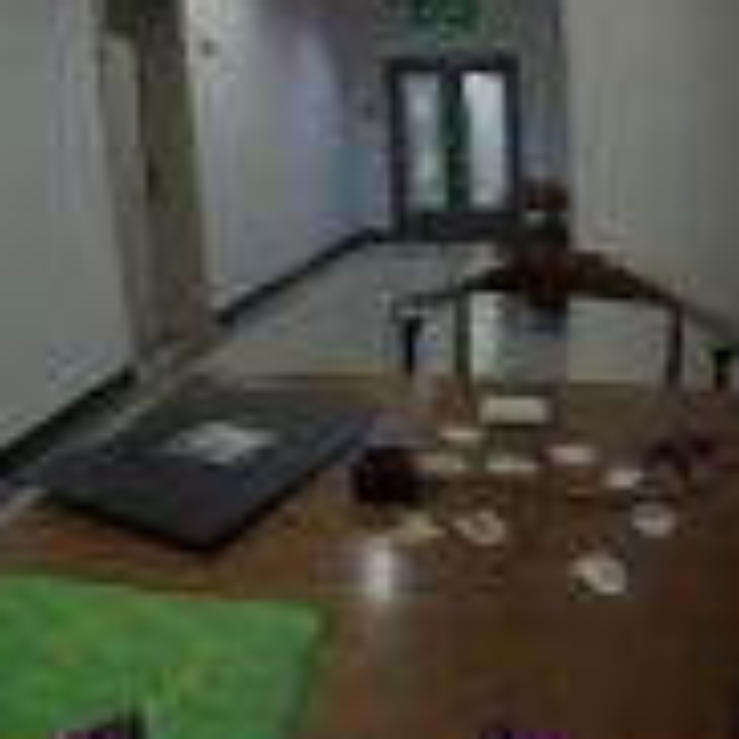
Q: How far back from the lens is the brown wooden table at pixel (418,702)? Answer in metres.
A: about 0.34 metres
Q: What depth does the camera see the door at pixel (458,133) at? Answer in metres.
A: about 6.48 metres
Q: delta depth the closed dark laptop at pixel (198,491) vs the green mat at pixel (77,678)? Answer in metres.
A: about 0.20 metres
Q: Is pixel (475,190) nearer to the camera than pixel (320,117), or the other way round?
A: pixel (320,117)
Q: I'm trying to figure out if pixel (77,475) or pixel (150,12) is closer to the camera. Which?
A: pixel (77,475)
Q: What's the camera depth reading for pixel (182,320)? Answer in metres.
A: about 3.86 metres
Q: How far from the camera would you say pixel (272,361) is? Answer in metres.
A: about 3.44 metres
